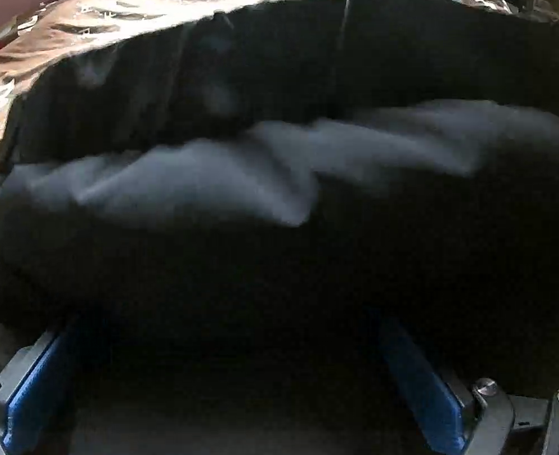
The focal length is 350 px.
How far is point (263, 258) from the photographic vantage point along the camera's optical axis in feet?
0.269

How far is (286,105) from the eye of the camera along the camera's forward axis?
0.088m

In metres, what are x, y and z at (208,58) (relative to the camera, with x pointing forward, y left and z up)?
(0.084, 0.018, 0.046)

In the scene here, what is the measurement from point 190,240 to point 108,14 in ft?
2.375

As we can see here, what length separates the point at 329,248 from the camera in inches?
3.24

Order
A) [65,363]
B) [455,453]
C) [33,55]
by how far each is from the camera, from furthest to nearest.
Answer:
[33,55]
[65,363]
[455,453]

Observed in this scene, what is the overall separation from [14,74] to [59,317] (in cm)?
61.2

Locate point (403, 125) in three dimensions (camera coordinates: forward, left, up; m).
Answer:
(0.083, -0.033, 0.026)

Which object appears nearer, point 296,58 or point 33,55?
point 296,58

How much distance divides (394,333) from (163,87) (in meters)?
0.098

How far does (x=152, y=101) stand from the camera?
0.281ft

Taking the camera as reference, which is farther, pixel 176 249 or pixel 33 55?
pixel 33 55

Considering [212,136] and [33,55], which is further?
[33,55]

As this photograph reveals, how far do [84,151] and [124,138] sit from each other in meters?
0.015

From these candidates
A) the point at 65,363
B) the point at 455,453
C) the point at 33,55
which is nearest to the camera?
the point at 455,453

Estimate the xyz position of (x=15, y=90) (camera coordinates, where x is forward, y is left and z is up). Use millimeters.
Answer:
(403, 421, 223)

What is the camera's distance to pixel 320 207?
78mm

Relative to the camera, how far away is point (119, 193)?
7.7 centimetres

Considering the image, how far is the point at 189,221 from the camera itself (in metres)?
0.077

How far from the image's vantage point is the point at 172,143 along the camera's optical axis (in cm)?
8.9

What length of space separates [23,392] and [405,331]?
0.103 m

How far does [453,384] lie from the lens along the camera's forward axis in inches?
2.80

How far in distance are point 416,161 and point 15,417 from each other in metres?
0.112
